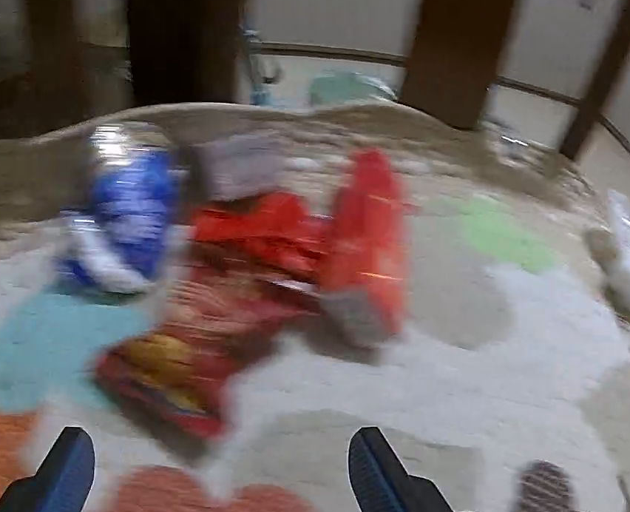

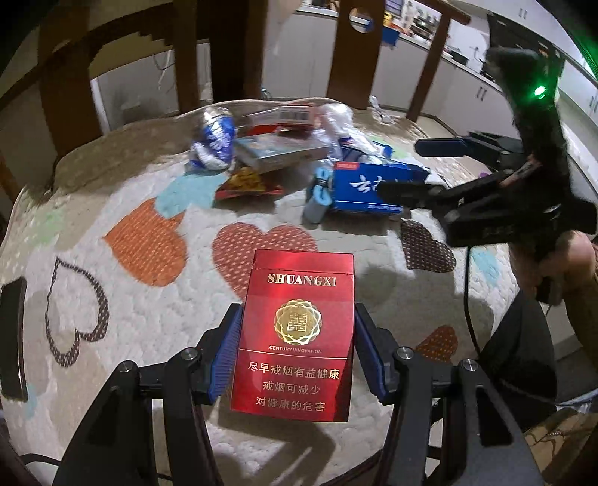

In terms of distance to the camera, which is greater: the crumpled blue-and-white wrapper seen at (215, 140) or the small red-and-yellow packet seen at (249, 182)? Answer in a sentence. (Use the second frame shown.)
The crumpled blue-and-white wrapper lies farther out.
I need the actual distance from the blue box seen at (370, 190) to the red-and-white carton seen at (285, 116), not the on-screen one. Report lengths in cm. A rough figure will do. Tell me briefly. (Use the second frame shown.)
Roughly 11cm in a straight line.
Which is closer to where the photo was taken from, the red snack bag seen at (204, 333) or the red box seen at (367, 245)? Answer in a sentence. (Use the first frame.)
The closer one is the red snack bag.
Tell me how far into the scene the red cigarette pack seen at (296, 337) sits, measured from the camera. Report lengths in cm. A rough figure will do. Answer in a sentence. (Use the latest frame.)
It's roughly 10cm from the lens.
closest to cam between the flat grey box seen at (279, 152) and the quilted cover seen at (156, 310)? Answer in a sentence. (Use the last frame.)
The quilted cover is nearer.
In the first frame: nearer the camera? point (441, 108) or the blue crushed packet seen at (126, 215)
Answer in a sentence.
The blue crushed packet seen at (126, 215) is in front.
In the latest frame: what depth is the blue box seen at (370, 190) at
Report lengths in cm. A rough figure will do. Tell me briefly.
20cm or so.
